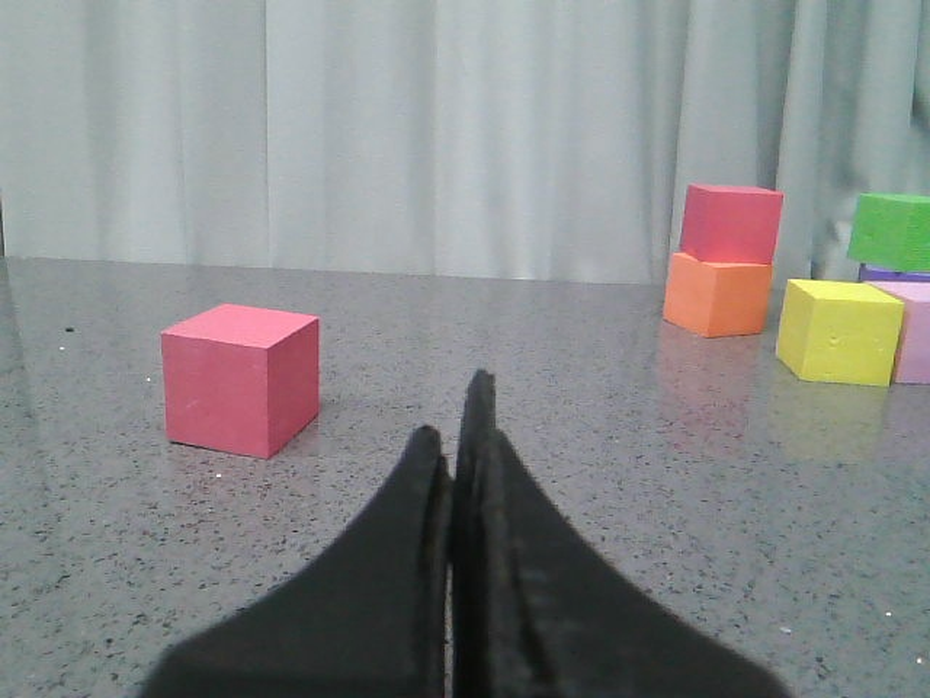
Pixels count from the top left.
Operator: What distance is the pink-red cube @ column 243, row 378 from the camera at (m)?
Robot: 0.358 metres
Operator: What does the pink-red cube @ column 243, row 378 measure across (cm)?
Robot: 8.1 centimetres
